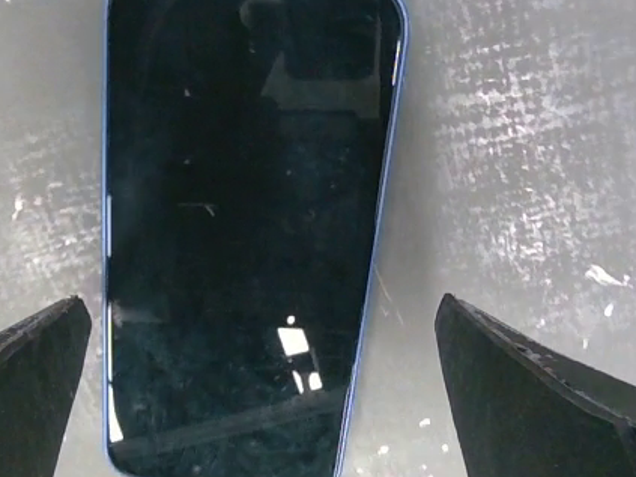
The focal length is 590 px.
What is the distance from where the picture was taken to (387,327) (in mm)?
169

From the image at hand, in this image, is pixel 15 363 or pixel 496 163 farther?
pixel 496 163

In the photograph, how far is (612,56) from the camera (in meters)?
0.144

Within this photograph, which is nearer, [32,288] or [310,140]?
[310,140]

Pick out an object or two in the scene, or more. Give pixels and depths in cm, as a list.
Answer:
- blue-edged phone [247,226]: 15.1 cm

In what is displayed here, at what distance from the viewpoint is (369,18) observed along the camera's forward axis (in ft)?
0.441

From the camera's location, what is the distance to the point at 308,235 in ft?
0.500

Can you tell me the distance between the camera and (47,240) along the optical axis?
160 millimetres

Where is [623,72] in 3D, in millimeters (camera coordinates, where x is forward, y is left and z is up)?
(145, -73, 40)

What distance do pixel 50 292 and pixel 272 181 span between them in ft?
0.246

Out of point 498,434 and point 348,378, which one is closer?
point 498,434

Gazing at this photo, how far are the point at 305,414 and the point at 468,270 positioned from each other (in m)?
0.061

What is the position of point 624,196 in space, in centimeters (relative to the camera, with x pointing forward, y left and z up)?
(15.6, -7.8, 1.1)

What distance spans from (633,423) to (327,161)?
0.089 m

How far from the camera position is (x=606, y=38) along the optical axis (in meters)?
0.142

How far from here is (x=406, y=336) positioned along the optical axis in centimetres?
17.0

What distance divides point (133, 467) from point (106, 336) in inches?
1.72

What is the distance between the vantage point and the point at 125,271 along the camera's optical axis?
0.155 m
